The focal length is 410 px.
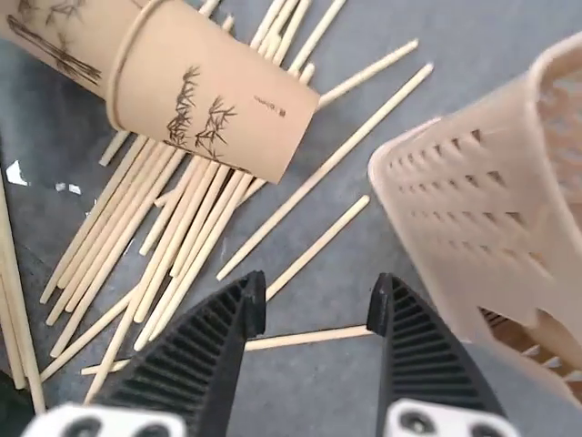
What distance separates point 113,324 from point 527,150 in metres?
0.240

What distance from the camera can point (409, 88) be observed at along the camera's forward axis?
0.266 meters

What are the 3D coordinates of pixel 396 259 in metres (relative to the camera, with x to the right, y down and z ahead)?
(0.064, 0.027, 0.268)

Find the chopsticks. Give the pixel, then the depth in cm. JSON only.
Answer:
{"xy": [183, 219], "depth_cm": 25.3}

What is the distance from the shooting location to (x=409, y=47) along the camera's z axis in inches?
10.53

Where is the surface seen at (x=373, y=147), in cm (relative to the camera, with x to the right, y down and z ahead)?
(4.8, -4.6, 26.6)

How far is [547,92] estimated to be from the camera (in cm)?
18.0

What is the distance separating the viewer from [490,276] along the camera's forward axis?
179 millimetres

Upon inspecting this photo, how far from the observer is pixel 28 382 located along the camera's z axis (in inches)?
9.76

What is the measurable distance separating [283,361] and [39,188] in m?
0.183

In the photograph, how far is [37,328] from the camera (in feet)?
0.816

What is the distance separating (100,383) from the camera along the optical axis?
0.811ft

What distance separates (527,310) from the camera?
0.533 ft

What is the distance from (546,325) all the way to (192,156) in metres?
0.209

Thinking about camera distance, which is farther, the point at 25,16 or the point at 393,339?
the point at 25,16

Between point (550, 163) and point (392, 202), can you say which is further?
point (392, 202)

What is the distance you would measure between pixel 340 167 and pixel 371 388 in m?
0.144

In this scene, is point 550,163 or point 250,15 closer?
point 550,163
